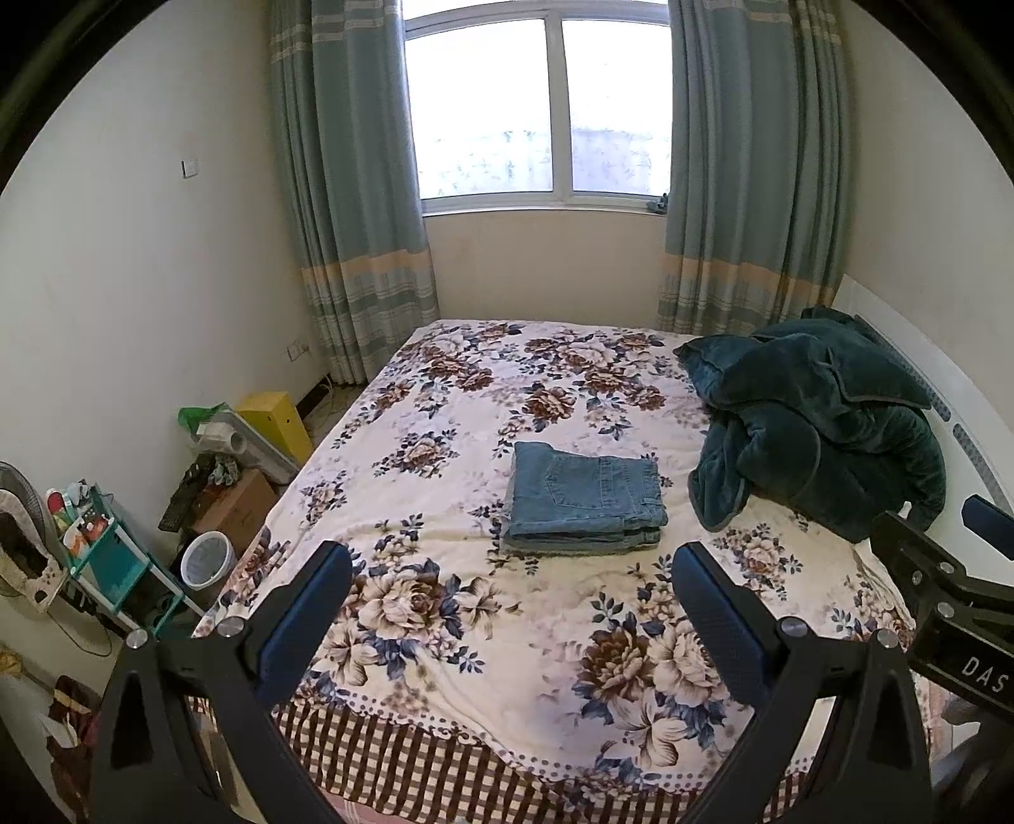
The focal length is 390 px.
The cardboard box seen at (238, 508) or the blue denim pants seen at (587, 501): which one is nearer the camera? the blue denim pants
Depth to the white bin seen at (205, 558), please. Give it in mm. 1069 millimeters
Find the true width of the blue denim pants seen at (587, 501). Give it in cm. 20.9 centimeters
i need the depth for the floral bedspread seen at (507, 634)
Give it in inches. 25.5 inches
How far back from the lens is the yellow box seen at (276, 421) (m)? 1.529 meters
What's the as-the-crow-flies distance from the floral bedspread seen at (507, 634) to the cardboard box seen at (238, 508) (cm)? 124.7 centimeters
